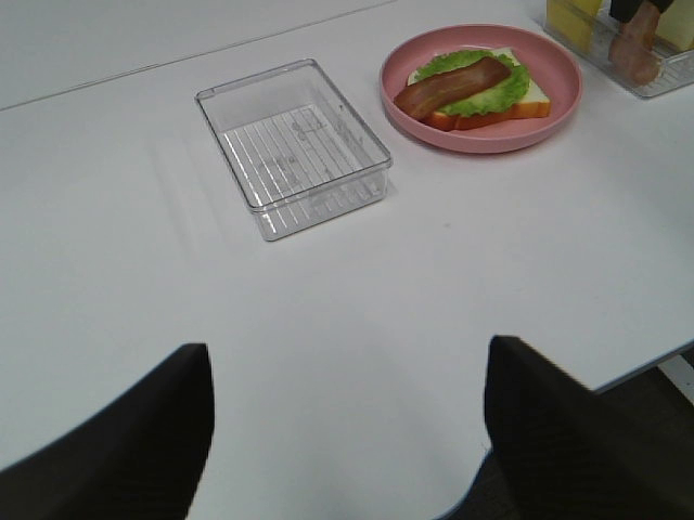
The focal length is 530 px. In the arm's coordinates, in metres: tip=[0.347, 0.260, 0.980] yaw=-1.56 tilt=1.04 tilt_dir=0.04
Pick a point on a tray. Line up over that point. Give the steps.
Tray: pixel (307, 161)
Where the gripper would land: below the image
Gap right in the image ≈ -0.045 m
Gap up in the image ≈ 0.349 m
Image right, in the arm's axes = (cos(yaw), sin(yaw)) = (cos(-1.56), sin(-1.56)) = (0.011, -1.000)
Image up, in the arm's axes = (-sin(yaw), cos(yaw)) = (1.000, 0.011)
Move = gap right * image right + gap up * image up = -0.045 * (0.011, -1.000) + 0.349 * (1.000, 0.011) = (0.349, 0.049) m
Goal = tip + move = (0.347, 0.260) + (0.349, 0.049) = (0.696, 0.309) m
Length of the move = sqrt(0.349^2 + 0.049^2) = 0.352 m
Lined up before the move (within 0.02 m)? 0.352 >= 0.02, so no
